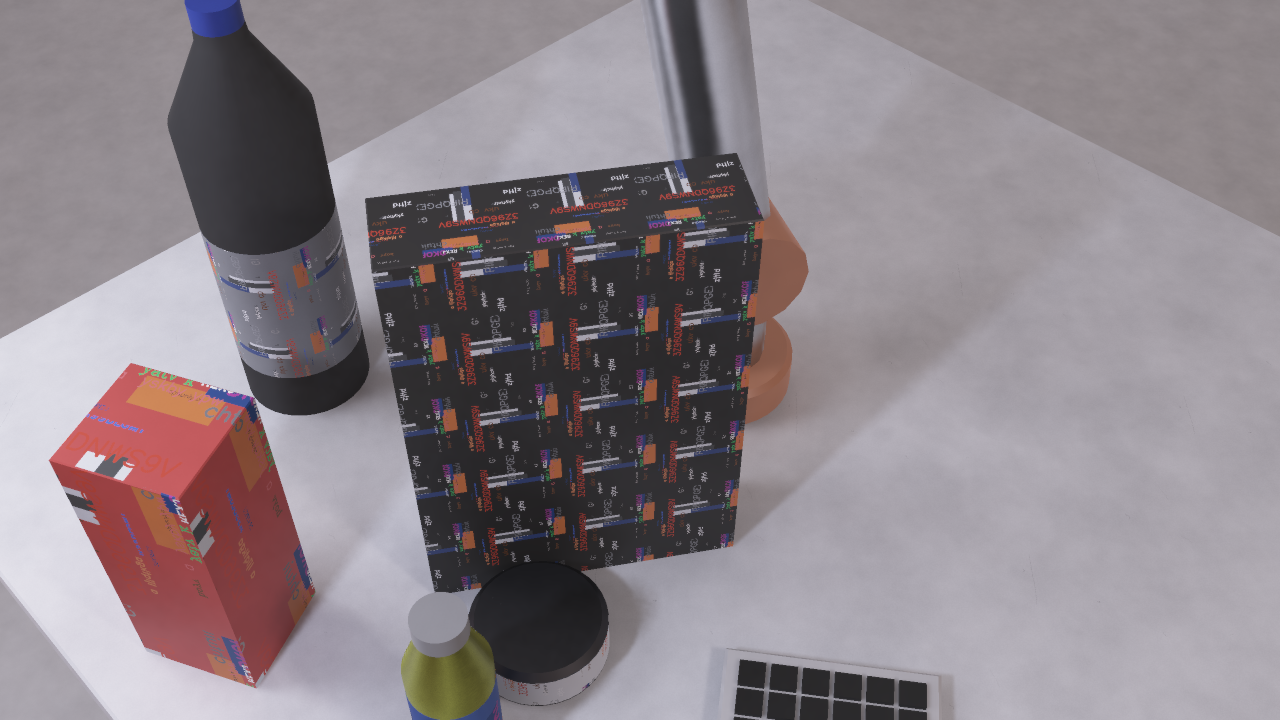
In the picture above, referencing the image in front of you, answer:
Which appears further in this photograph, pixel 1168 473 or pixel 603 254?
pixel 1168 473

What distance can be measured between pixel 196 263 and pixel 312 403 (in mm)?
201

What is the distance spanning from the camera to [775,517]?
882mm

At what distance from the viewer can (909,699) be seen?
30.37 inches

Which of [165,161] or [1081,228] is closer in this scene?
[1081,228]

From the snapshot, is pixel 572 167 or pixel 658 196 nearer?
pixel 658 196

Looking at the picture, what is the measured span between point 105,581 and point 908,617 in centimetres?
51.4

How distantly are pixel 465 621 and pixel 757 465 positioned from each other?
0.314 m

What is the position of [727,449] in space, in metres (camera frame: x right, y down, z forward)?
(0.053, 0.054, 0.789)

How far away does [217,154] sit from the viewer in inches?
30.43

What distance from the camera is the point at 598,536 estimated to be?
2.714 feet

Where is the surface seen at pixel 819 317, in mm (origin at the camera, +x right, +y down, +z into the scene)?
(138, -33, 1013)

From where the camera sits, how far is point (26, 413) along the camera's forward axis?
943mm

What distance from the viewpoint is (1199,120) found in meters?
2.512

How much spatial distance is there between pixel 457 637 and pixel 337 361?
12.88 inches

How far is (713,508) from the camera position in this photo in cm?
83.0

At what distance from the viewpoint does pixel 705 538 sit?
2.797 ft
